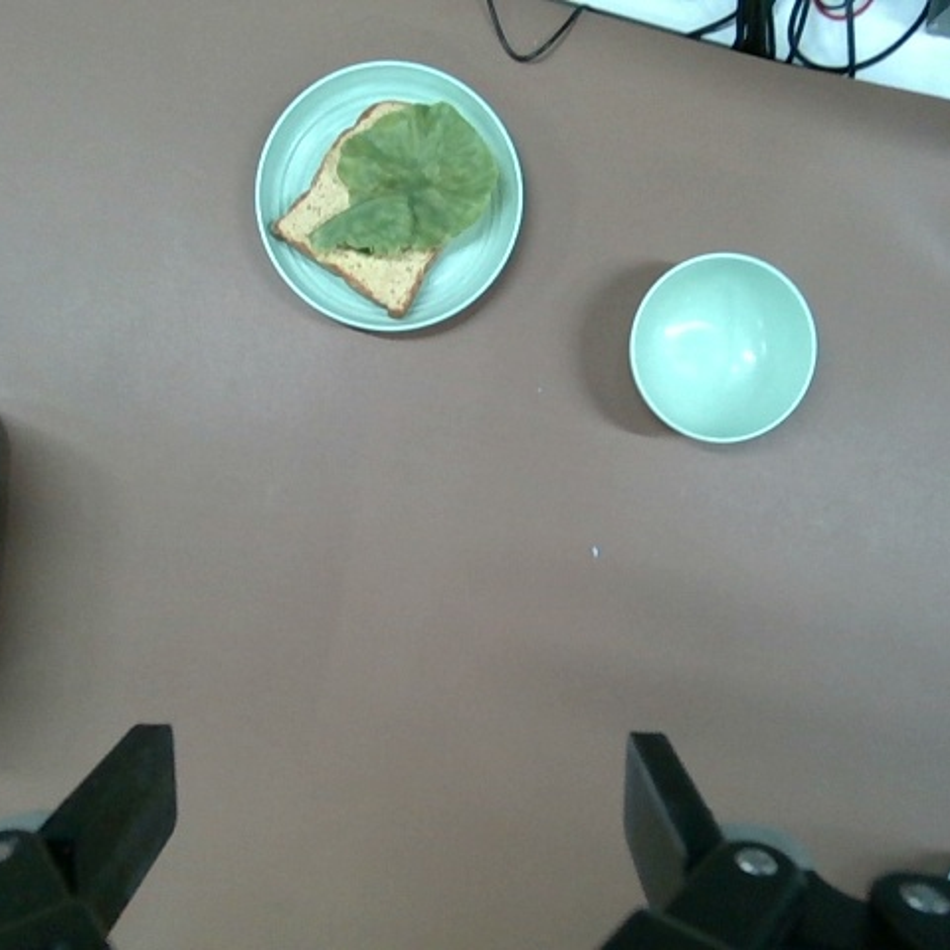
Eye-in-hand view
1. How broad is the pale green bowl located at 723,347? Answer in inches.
5 inches
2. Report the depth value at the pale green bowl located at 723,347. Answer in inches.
23 inches
